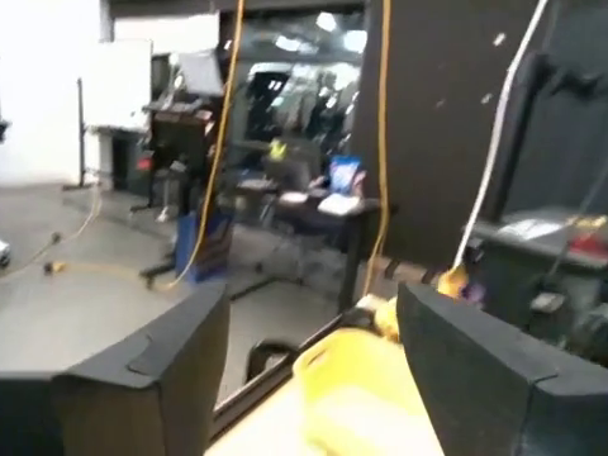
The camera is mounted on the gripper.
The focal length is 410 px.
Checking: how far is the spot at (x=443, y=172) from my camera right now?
Around 2442 mm
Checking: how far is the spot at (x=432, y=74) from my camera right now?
Around 2360 mm
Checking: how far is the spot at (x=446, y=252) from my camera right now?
Around 2550 mm
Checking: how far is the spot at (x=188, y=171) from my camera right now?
Around 2450 mm
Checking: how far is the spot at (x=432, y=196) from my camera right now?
Around 2499 mm
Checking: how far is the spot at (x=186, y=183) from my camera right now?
Around 2505 mm
